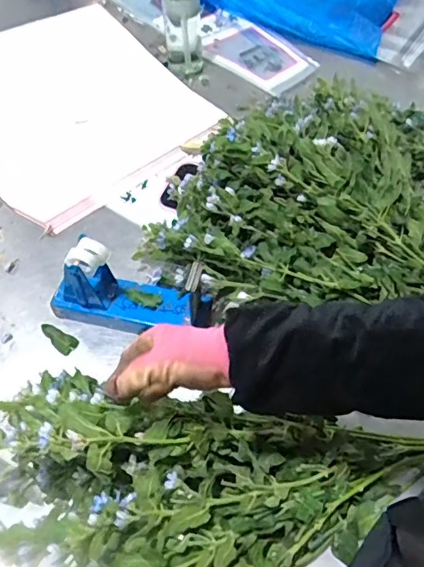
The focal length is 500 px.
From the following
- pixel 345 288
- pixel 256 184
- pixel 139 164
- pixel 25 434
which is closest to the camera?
pixel 25 434

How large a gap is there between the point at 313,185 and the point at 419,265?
173 mm

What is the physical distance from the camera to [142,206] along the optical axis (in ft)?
2.481

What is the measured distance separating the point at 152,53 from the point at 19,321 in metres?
0.566

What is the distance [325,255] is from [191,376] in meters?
0.313

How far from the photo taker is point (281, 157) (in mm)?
672

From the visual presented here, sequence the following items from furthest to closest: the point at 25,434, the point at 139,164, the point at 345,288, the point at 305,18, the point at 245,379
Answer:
1. the point at 305,18
2. the point at 139,164
3. the point at 345,288
4. the point at 25,434
5. the point at 245,379

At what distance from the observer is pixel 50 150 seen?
811mm

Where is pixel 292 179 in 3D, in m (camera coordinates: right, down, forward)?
(0.112, -0.143, 0.677)

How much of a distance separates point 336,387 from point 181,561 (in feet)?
0.736

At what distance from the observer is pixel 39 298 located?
66.7cm

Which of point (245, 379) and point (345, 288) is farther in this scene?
point (345, 288)

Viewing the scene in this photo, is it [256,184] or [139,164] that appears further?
[139,164]

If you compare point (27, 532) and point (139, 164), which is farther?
point (139, 164)

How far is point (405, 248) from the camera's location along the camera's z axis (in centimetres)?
62.9

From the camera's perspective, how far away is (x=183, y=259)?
651mm

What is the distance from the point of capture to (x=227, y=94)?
0.870 meters

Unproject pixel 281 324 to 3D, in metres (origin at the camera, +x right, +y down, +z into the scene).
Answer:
(0.056, 0.033, 0.396)

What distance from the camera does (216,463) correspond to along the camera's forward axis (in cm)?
48.2

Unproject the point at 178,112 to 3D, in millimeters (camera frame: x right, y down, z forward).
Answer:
(-57, -292, 846)

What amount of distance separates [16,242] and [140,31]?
51.9cm

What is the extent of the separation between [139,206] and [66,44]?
0.420m

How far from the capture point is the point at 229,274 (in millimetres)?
643
